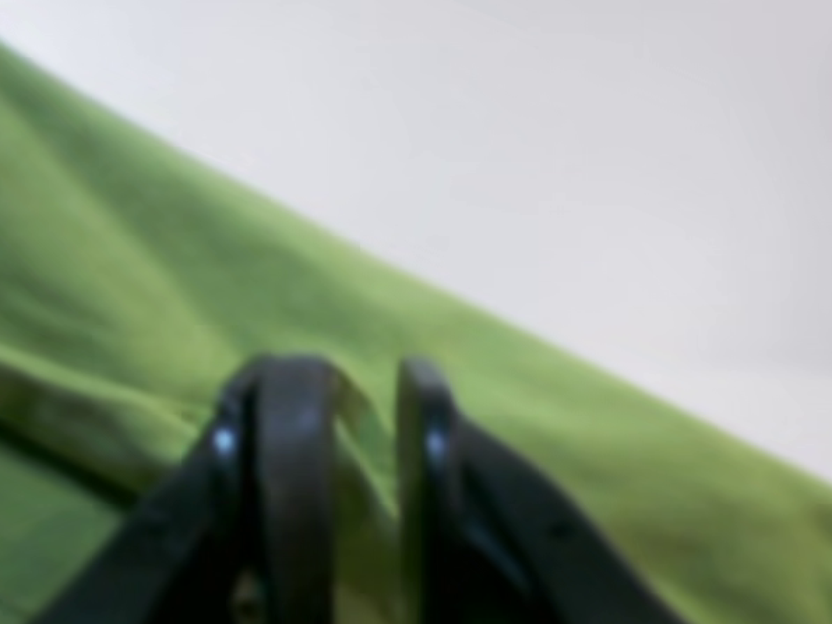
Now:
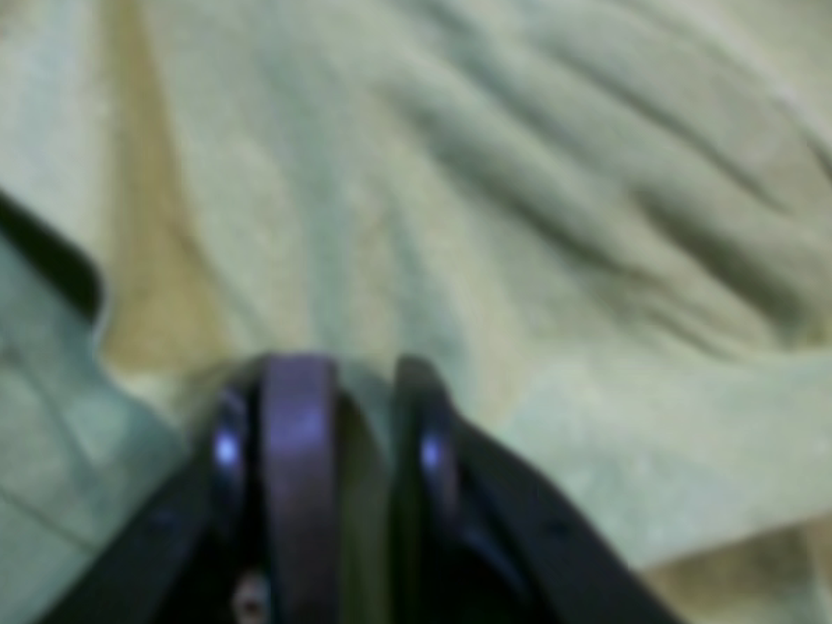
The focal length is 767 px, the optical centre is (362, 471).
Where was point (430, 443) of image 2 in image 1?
on the gripper
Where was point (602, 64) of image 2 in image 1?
out of view
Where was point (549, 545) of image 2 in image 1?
on the gripper
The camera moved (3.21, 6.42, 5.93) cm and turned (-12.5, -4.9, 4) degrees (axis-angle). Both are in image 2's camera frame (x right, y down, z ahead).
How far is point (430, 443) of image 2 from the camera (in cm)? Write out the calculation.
In image 1: it moves with the camera, so can't triangulate
Depth by eye ≈ 9.3 cm
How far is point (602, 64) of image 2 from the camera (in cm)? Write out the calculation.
In image 1: out of view, so can't triangulate
Depth by eye ≈ 11.2 cm
